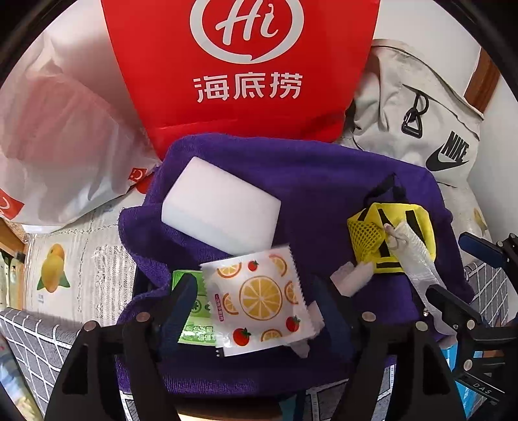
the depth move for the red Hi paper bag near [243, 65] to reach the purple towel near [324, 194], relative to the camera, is farther
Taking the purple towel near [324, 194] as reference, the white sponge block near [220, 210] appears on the left side in the photo.
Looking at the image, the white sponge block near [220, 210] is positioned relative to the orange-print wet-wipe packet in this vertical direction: up.
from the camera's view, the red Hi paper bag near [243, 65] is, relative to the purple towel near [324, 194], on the left.
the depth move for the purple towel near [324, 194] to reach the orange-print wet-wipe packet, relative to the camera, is closer
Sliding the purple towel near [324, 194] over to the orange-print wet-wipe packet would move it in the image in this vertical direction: down.
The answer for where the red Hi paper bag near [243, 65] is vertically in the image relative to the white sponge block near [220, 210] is up.
